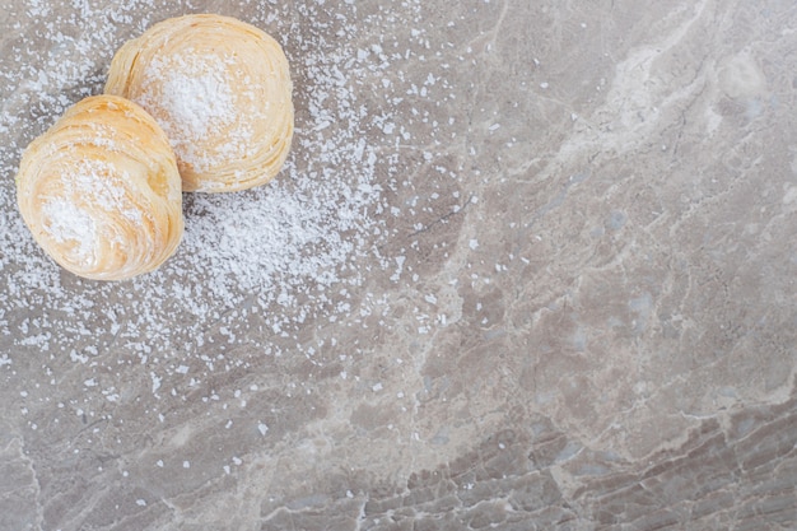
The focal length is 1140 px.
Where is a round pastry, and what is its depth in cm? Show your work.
Pixel: (211, 97)
Edges: (148, 29), (279, 169)
Apparent span = sqrt((279 - 148)^2 + (169 - 29)^2) = 192 px
Real span ≈ 6.7 cm
Distance = focal length * real span / apparent span = 1140 * 6.7 / 192 = 39.8 cm
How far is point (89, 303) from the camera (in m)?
0.436
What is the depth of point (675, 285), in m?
0.442
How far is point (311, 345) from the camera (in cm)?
44.0
